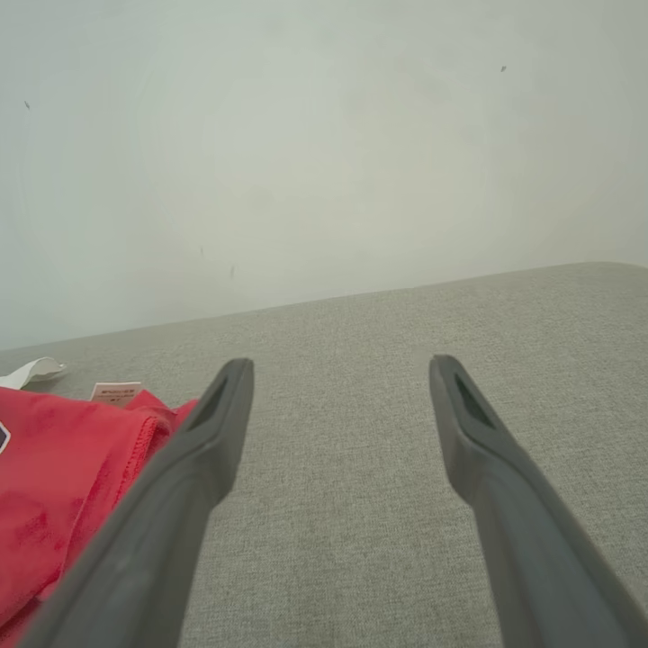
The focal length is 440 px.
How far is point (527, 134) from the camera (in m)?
0.535
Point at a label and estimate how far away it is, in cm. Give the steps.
Pixel: (110, 392)
Opposite edges: (92, 395), (136, 394)
Size in the image = √((136 − 92)² + (395 − 394)²) = 44 px
Actual size ≈ 2.7 cm
Depth = focal length × actual size / size in the image = 440 × 2.7 / 44 = 27.0 cm
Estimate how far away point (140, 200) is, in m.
0.552
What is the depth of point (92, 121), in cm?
51.0
